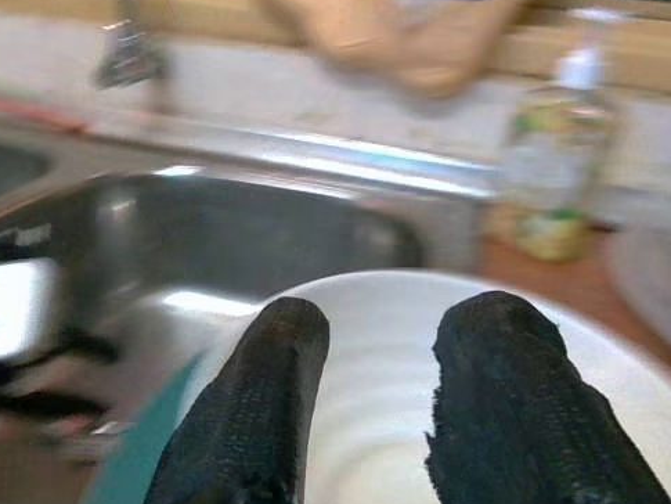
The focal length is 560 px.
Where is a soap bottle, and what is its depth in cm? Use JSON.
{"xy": [565, 125], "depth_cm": 40.4}
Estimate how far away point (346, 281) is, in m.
0.223
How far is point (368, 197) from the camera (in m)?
0.521
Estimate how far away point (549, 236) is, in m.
0.433
